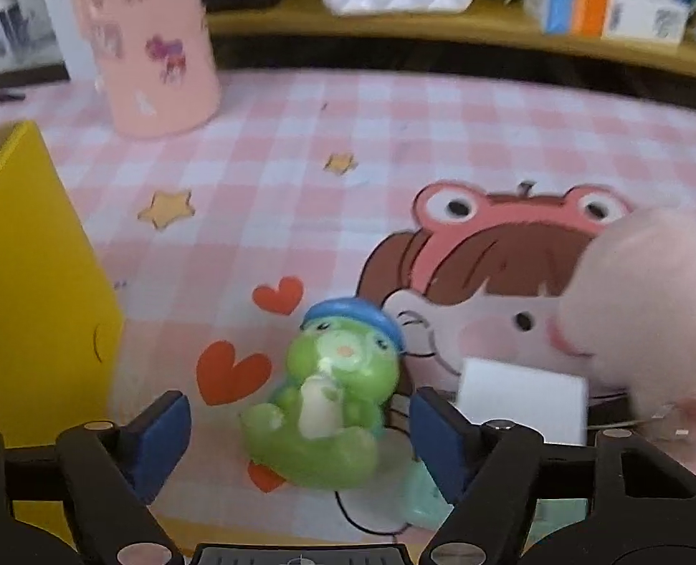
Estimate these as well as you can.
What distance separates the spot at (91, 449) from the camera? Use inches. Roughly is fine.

around 3 in

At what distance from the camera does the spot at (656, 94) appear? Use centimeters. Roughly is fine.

around 40 cm

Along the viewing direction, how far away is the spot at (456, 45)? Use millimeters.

around 422 mm

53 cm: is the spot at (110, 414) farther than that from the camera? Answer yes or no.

no

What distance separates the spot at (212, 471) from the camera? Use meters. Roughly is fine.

around 0.20 m

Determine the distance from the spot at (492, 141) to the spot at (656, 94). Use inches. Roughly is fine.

around 8 in

